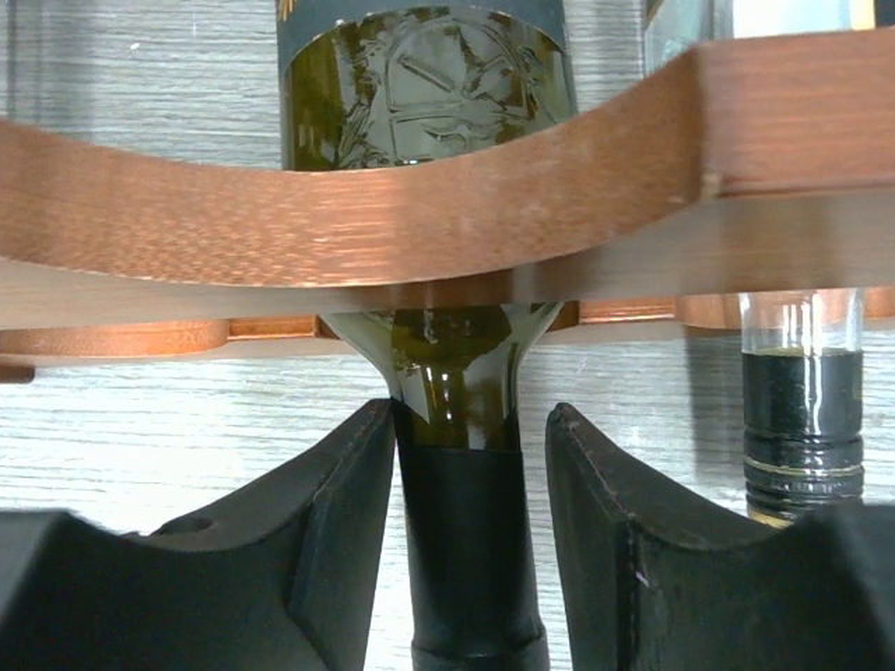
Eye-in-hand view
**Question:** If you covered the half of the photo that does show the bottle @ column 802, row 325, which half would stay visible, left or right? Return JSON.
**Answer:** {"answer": "left"}

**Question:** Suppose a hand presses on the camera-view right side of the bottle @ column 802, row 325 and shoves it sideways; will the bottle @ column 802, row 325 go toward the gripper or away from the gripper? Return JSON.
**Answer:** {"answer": "toward the gripper"}

